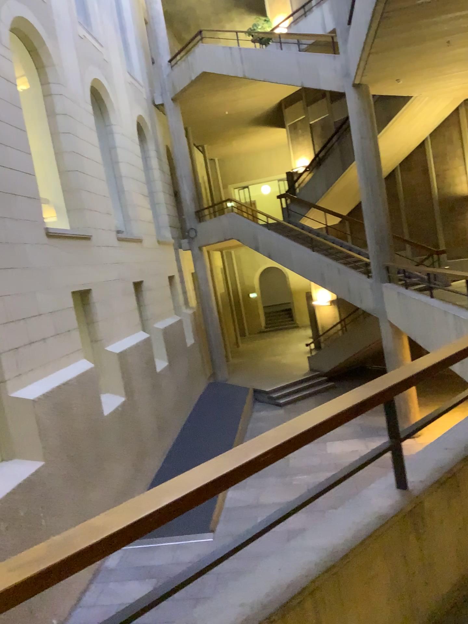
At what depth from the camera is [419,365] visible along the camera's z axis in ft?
6.94

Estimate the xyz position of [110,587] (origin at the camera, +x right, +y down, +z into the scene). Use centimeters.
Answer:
(-31, 70, 129)

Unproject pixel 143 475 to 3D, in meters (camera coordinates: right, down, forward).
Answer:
(-0.24, 0.47, 1.42)

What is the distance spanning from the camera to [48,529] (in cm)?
122

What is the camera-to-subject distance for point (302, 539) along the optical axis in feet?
5.94

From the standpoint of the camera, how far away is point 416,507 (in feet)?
6.54

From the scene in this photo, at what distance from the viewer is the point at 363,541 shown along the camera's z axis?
179 cm

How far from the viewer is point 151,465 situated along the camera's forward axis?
147cm

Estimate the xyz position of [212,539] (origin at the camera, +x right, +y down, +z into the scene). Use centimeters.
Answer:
(-6, 66, 147)

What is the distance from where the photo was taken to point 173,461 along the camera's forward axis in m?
1.50

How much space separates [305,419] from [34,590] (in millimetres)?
920

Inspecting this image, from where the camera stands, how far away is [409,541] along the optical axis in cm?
195

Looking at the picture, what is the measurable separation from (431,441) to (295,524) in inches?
35.1

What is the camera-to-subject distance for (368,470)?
203 cm

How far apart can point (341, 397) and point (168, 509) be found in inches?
31.1

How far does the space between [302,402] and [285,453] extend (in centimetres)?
33
